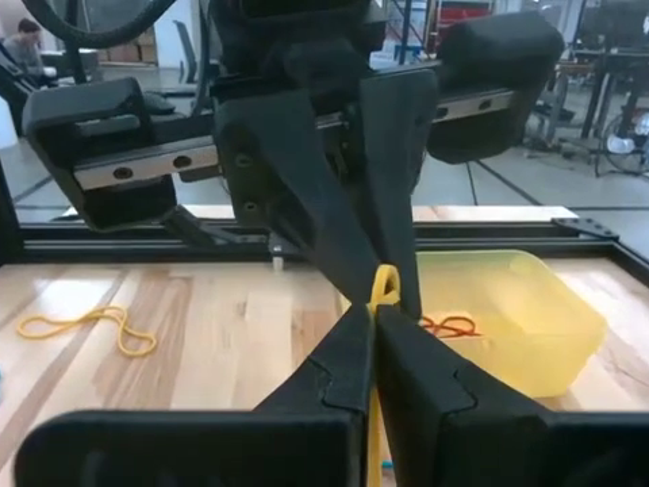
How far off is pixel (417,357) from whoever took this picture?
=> 3.0 inches
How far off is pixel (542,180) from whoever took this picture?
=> 141.8 inches
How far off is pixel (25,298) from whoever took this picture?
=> 17.2 inches
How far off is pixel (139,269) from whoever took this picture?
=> 19.4 inches
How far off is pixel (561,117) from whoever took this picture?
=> 174.4 inches
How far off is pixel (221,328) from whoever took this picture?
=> 15.8 inches
